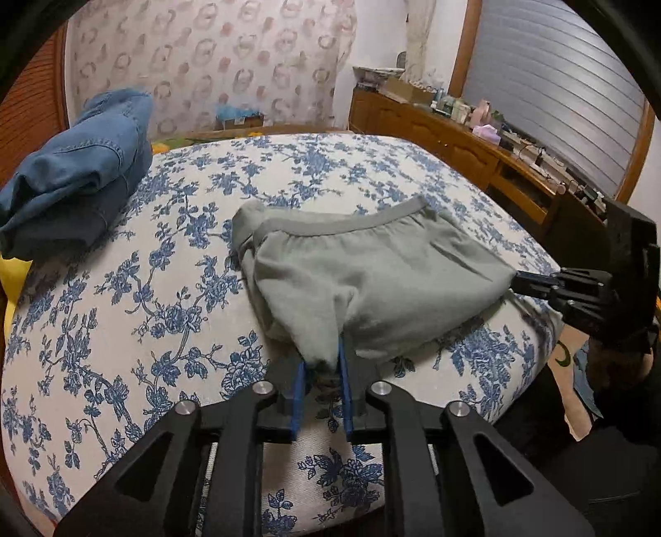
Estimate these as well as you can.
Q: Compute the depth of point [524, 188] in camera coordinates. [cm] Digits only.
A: 93.0
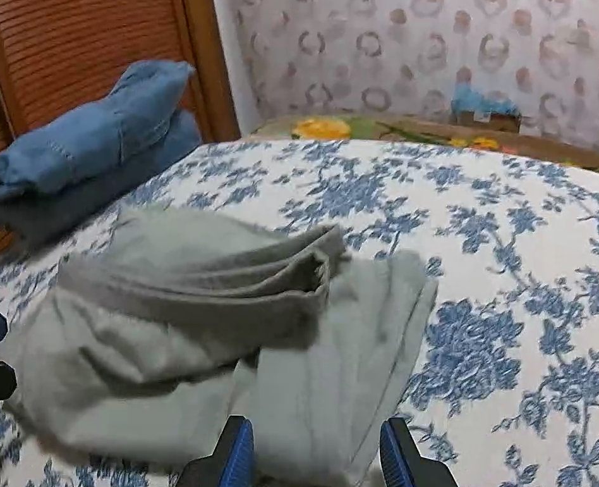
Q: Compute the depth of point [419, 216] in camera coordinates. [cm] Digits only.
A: 25.9
